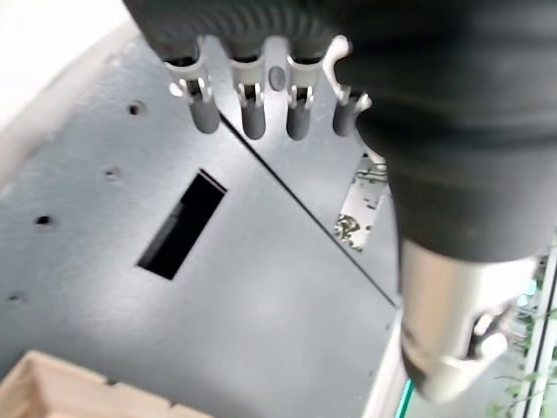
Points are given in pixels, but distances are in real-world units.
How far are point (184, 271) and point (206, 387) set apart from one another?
0.11 m

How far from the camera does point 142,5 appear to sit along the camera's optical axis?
7.5 cm

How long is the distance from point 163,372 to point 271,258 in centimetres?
13.9

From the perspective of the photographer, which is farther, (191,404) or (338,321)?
(338,321)

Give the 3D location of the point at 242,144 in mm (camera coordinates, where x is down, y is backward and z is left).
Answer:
(-59, -290, 33)

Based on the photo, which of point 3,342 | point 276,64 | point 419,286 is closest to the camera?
point 419,286

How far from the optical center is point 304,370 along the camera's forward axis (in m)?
0.38

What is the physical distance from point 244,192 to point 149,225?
0.303ft

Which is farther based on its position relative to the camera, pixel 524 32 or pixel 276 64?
pixel 276 64

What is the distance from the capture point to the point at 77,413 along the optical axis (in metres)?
0.16

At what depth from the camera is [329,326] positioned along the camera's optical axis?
410 mm

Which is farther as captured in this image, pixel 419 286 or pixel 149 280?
pixel 149 280

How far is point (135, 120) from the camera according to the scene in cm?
22.2

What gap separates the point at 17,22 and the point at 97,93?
1.221 feet

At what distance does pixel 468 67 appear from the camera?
0.04m

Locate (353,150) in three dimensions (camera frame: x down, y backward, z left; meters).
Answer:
(-0.079, -0.421, -0.101)

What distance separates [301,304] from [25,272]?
26.2 cm

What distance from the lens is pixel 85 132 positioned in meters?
0.20

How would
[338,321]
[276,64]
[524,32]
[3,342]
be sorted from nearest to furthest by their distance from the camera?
1. [524,32]
2. [3,342]
3. [276,64]
4. [338,321]

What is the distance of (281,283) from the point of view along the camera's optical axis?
0.34 meters

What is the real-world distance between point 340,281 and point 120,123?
0.32m

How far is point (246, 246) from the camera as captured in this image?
0.30 m

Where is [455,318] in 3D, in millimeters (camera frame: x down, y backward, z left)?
(26, -71, -42)
